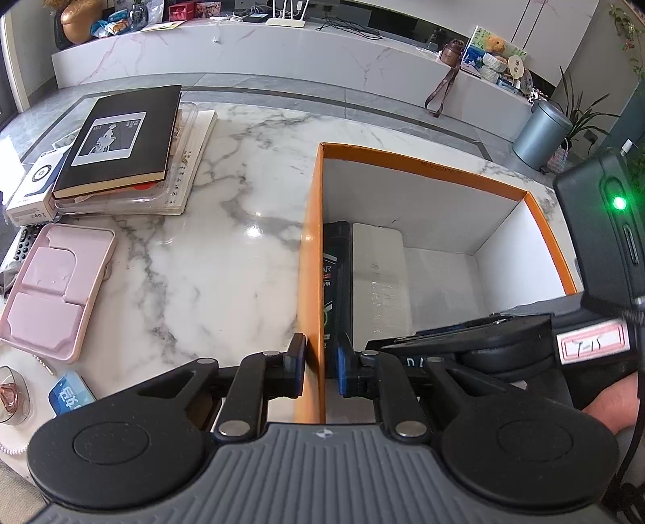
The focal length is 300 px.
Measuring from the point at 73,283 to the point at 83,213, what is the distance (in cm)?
10.3

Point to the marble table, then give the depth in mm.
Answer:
(221, 262), 278 mm

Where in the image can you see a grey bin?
[540,137]

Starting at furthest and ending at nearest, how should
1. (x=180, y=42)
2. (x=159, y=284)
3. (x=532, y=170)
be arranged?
(x=532, y=170), (x=180, y=42), (x=159, y=284)

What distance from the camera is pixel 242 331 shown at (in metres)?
0.247

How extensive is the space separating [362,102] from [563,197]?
1.511 meters

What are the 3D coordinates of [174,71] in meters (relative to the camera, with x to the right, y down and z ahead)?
(-0.851, -1.130, 1.296)

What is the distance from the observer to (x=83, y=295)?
0.698 feet

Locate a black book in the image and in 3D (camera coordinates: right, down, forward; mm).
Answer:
(121, 137), at (-242, -158, 277)

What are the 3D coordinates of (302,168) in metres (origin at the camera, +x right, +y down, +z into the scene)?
(-0.027, -0.128, 0.371)

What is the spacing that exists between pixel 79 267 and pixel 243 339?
18.4 cm

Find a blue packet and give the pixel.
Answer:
(70, 393)

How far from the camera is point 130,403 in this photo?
6.1cm

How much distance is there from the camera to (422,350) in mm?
130

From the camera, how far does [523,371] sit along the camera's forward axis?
0.299 ft

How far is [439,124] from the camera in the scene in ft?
4.572

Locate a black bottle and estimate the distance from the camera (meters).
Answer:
[336,274], 0.244 meters

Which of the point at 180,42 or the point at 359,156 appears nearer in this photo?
the point at 359,156

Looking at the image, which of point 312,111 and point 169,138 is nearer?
point 169,138

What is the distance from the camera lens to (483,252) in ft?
1.011

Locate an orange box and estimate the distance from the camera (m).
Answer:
(421,165), 0.224 m

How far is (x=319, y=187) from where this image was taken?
0.575 ft

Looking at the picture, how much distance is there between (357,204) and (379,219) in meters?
0.032
